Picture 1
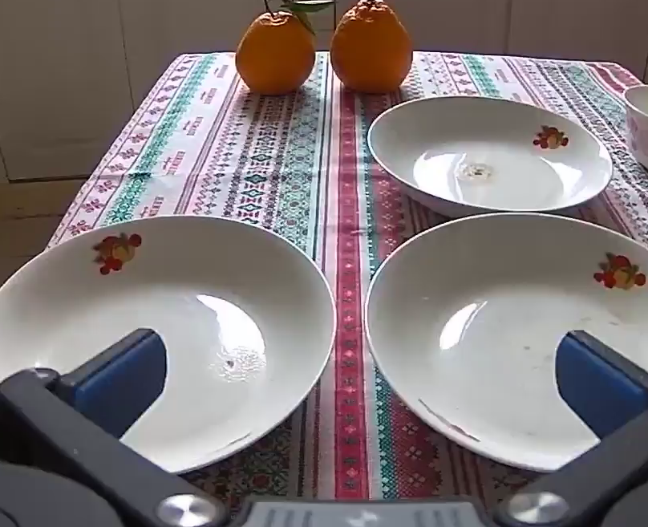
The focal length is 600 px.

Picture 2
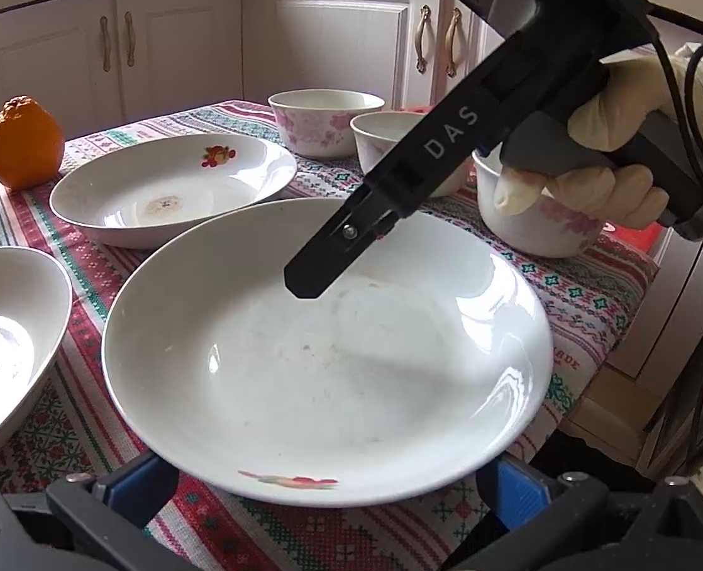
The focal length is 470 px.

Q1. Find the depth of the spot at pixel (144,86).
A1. 103.6 centimeters

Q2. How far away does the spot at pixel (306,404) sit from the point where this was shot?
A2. 16.8 centimeters

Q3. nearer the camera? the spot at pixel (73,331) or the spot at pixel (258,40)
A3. the spot at pixel (73,331)

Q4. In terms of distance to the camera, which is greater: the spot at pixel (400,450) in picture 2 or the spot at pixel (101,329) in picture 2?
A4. the spot at pixel (101,329) in picture 2

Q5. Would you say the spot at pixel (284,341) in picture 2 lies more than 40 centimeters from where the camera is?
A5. no

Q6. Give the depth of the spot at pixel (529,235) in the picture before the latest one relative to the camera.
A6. 33.5 centimeters

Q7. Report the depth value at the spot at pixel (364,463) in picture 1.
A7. 24.9 centimeters

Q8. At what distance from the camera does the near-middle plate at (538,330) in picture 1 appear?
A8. 30.0 centimeters

